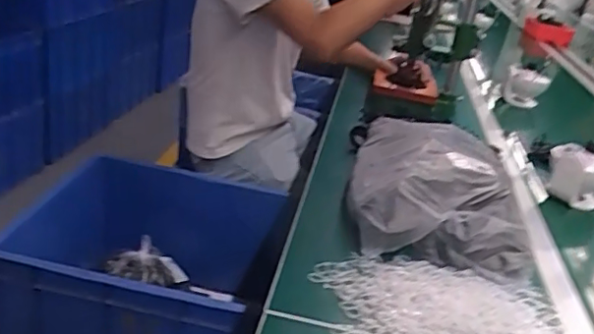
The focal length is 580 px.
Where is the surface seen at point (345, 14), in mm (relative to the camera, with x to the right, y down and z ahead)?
(94, -296, 1114)

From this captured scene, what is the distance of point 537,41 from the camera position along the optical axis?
101.44 inches

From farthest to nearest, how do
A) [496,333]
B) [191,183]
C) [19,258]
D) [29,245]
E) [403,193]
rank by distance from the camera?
[191,183] → [29,245] → [19,258] → [403,193] → [496,333]

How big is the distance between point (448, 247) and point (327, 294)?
18.4 cm

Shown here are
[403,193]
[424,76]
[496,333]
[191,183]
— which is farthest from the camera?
[424,76]

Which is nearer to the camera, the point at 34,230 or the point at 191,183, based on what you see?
the point at 34,230

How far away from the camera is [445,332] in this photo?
2.030ft

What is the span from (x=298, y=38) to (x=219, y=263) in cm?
54.5

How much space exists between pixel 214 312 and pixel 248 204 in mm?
401

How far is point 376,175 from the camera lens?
0.853 metres

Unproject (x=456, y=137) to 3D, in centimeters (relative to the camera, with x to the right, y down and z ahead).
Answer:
(25.9, -4.9, 93.1)

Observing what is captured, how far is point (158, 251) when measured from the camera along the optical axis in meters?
1.263

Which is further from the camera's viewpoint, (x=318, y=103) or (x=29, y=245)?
(x=318, y=103)

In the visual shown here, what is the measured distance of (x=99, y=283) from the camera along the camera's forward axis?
90.0 cm

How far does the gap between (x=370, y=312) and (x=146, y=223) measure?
723mm

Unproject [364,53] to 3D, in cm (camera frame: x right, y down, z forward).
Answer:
(17.3, -29.3, 148.1)

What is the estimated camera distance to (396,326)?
624 mm

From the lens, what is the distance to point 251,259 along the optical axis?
1.280m

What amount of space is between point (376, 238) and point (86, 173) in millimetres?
683

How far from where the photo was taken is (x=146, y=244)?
1256 mm

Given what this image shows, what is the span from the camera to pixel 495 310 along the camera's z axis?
66.2cm

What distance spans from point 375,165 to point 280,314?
0.335m

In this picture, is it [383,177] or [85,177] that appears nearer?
[383,177]
